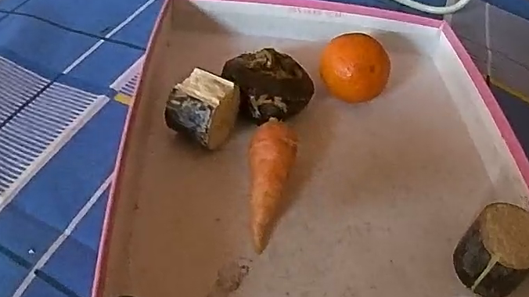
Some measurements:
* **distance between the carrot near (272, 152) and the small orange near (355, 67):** 7.4cm
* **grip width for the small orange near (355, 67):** 3.8cm
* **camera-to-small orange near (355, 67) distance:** 24.6cm
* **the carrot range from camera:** 20.7cm
